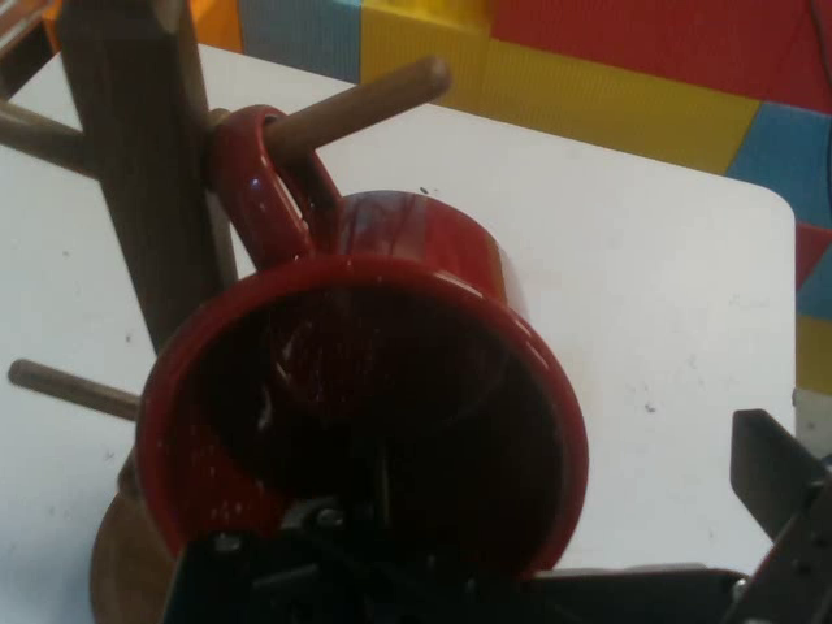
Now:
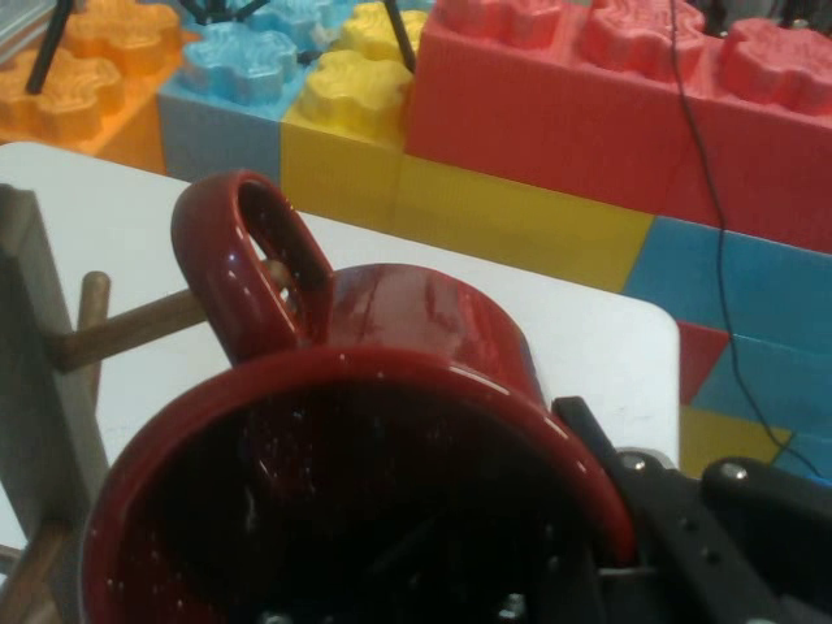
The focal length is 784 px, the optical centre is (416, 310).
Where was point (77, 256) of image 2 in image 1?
hidden
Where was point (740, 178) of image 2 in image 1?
out of view
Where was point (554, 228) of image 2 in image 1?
[649, 116]
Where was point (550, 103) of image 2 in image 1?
out of view
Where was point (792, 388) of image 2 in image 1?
out of view
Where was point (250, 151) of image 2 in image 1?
[329, 38]
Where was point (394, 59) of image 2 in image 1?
out of view
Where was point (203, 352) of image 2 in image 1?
hidden
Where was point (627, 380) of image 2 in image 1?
[739, 266]
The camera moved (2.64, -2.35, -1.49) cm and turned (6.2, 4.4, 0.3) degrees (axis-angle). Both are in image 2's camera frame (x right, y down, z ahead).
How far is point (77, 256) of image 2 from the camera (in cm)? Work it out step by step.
Same point in image 1: hidden, so can't triangulate
Estimated depth ≈ 60.4 cm
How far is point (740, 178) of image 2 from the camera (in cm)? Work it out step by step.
Same point in image 1: out of view, so can't triangulate
Estimated depth ≈ 86.5 cm
